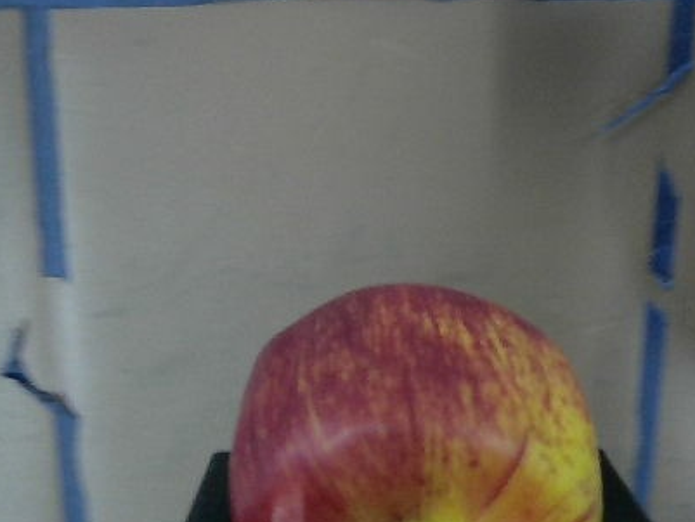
Estimate, in the real 3D scene, the distance from the point at [468, 257] to the point at [193, 297].
A: 0.05m
B: 0.11m
C: 0.08m
D: 0.16m
Answer:
B
please estimate depth for the point at [193, 297]
A: 0.31m
B: 0.53m
C: 1.53m
D: 0.90m
Answer:
A
how far away is the point at [468, 257] from the camera in this shot
A: 1.40m
B: 0.66m
C: 0.32m
D: 0.15m
Answer:
C
Measure how far the point at [342, 202] and the point at [170, 52] are from each other.
A: 0.08m
B: 0.06m
C: 0.17m
D: 0.12m
Answer:
A
which is nearer, the point at [276, 11] or the point at [678, 429]
A: the point at [678, 429]
B: the point at [276, 11]
Answer:
B
If I'm looking through this camera, how far away is the point at [583, 139]?
A: 0.17m
B: 0.30m
Answer:
B
